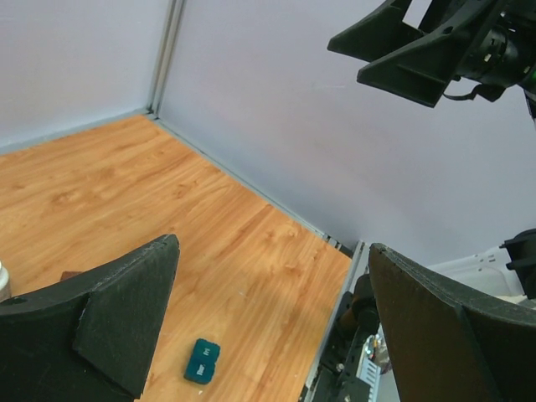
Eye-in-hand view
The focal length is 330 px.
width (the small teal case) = 40mm
